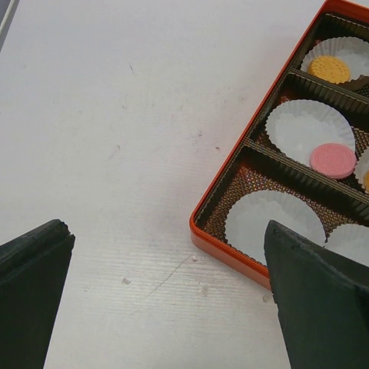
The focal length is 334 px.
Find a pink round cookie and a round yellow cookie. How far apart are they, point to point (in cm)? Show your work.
Pink round cookie: at (333, 161), depth ≈ 34.5 cm
Round yellow cookie: at (328, 69), depth ≈ 38.9 cm
Difference in the image plane ≈ 11.2 cm
Depth difference = 38.9 − 34.5 = 4.4 cm
Total distance = √(difference in the image plane² + depth difference²) = √(11.2² + 4.4²) = 12.0 cm
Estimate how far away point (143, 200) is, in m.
0.365
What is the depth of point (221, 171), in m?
0.311
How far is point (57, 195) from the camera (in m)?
0.375
